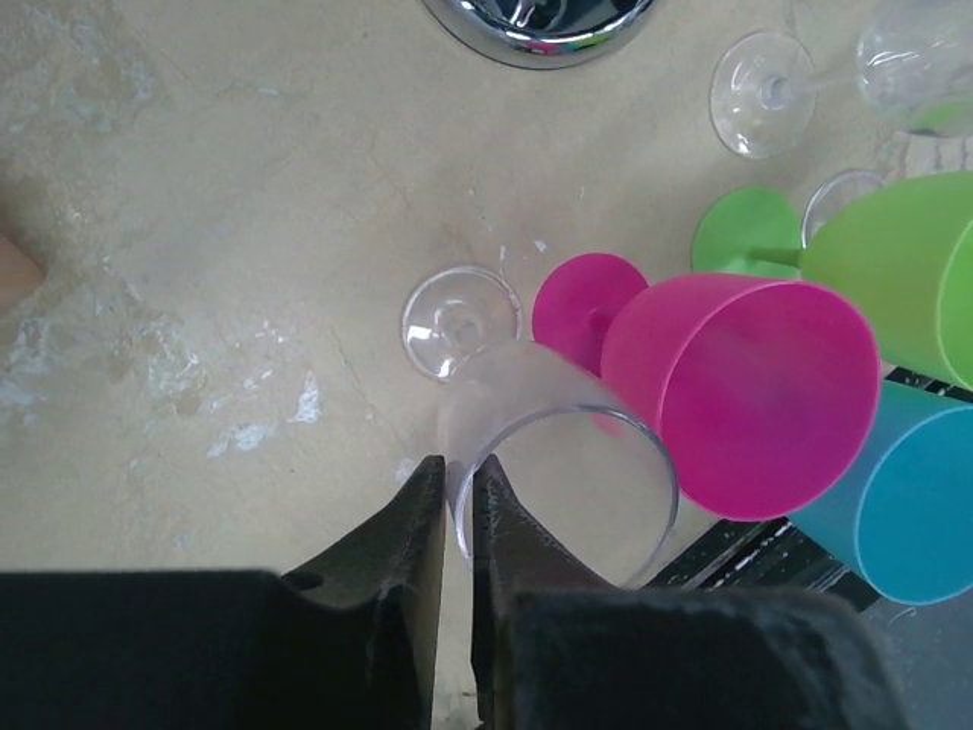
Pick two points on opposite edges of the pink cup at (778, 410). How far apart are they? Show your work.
Actual span ≈ 9.0 cm
Edge pixels: (684, 277), (831, 486)
Span in pixels = √((831 − 684)² + (486 − 277)²) = 256 px
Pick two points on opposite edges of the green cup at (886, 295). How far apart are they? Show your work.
Actual span ≈ 6.9 cm
Edge pixels: (886, 187), (886, 358)
Span in pixels = 358 − 187 = 171 px
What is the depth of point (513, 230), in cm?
32.7
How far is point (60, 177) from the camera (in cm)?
27.6
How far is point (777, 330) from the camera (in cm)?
23.2
